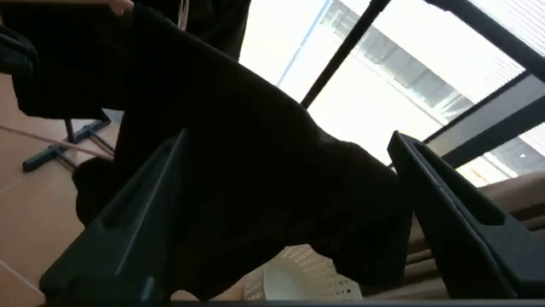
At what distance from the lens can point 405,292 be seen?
42.91 inches

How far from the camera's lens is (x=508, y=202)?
2.681 ft

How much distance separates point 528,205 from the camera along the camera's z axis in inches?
30.60

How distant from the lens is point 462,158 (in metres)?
0.872

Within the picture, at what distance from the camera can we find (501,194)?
33.12 inches
